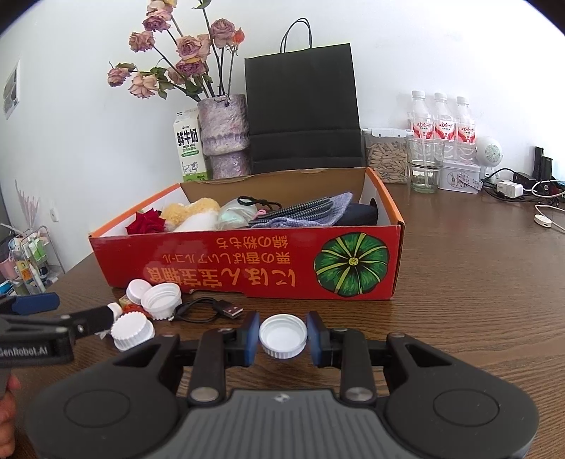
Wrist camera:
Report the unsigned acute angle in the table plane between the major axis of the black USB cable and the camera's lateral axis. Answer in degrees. 9 degrees
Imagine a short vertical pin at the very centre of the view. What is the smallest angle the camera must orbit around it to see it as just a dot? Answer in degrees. 67 degrees
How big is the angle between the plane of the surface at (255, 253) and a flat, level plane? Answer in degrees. 87 degrees
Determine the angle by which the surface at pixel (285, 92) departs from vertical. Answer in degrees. 6 degrees
